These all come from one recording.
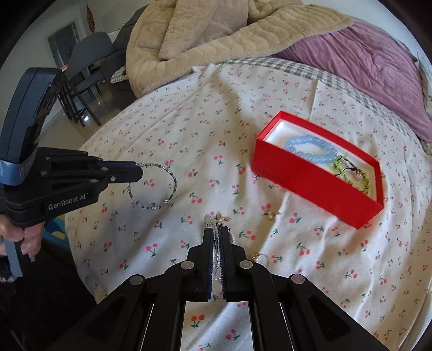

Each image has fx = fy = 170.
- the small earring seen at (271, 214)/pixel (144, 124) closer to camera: the small earring seen at (271, 214)
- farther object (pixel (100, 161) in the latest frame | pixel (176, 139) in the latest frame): pixel (176, 139) in the latest frame
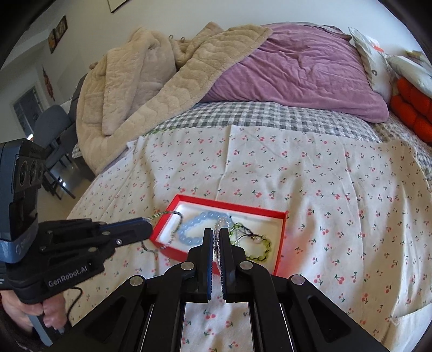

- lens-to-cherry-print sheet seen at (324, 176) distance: 281 mm
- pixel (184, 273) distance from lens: 73 mm
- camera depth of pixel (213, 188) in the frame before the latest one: 213 mm
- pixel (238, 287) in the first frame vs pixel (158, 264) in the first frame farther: pixel (158, 264) in the first frame
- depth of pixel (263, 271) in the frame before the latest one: 72 mm
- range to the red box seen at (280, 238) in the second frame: 203 mm
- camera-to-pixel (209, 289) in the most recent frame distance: 68 mm
